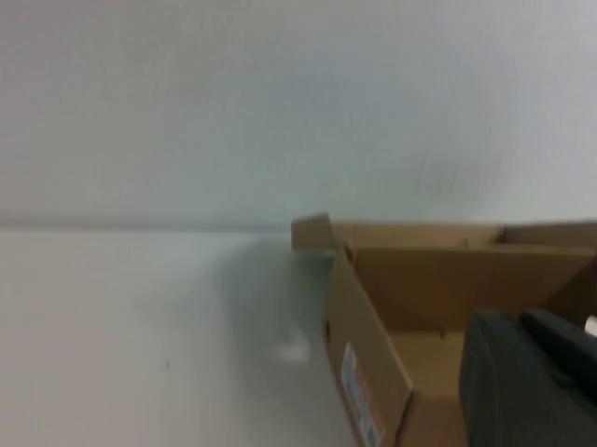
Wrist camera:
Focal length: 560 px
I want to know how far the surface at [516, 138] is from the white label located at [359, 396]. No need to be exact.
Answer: 48 cm
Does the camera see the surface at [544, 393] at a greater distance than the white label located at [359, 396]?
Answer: no
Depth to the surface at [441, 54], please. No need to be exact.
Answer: 71 cm
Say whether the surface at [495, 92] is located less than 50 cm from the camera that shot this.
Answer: no
